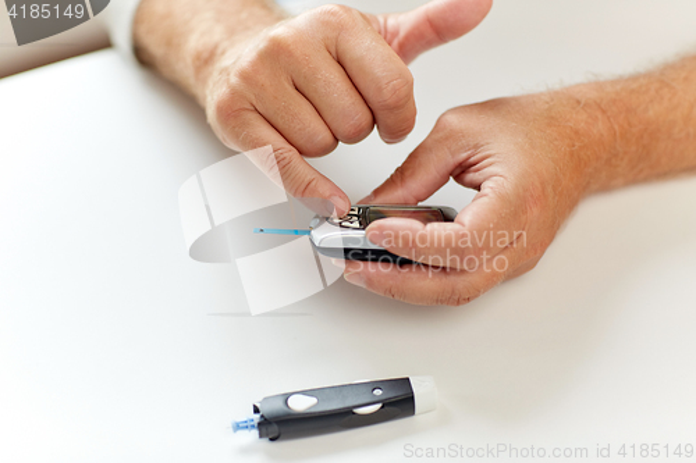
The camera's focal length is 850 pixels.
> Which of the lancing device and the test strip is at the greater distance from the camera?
the test strip
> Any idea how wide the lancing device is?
0.8 inches
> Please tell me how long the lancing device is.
3.8 inches
